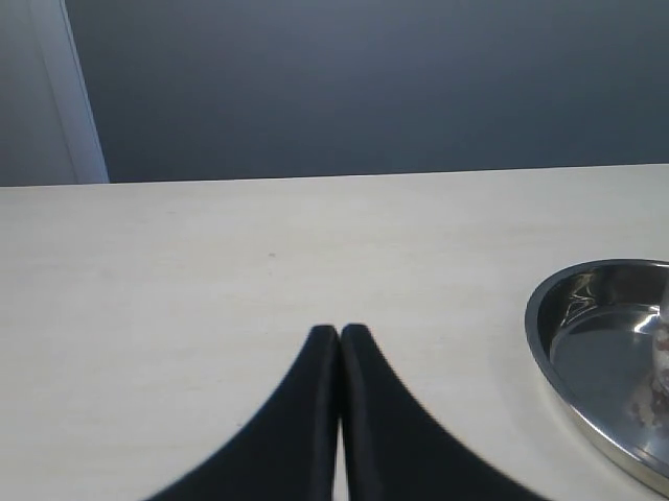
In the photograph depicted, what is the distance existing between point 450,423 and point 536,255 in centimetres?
24.4

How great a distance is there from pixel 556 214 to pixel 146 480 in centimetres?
49.9

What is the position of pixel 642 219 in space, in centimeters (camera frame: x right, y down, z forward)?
(35.1, -0.9, 58.9)

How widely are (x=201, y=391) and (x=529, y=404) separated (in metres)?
0.227

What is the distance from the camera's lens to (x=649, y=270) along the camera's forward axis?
1.417 ft

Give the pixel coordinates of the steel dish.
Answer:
[570, 360]

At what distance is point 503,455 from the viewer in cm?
31.9

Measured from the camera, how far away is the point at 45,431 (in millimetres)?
335

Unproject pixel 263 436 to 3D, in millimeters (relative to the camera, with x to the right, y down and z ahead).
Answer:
(-10, 30, 73)

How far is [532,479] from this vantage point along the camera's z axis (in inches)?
12.03

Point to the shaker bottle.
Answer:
(661, 360)

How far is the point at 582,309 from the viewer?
0.427 m

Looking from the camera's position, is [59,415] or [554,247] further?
[554,247]

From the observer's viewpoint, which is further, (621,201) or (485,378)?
(621,201)

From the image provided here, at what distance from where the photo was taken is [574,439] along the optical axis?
12.96 inches

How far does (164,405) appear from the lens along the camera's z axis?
0.353m

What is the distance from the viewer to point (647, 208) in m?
0.614

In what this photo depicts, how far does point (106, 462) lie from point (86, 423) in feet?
0.125
